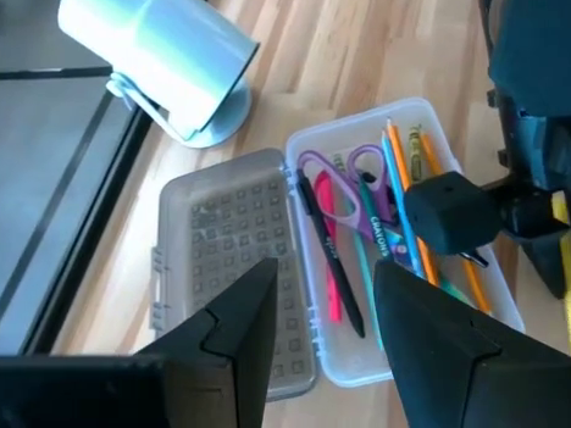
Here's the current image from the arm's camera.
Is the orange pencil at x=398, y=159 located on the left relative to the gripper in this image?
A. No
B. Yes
A. No
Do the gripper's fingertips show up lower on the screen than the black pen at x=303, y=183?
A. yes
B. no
A. yes
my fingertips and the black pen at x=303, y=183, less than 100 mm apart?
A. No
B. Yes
A. No
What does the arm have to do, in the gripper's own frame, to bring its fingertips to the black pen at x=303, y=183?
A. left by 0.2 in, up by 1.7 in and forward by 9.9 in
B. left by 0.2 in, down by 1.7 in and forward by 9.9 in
B. left by 0.2 in, down by 1.7 in and forward by 9.9 in
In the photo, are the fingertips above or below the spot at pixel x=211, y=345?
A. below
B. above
B. above
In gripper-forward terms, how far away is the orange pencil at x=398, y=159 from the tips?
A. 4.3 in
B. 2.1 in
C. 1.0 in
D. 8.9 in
D. 8.9 in
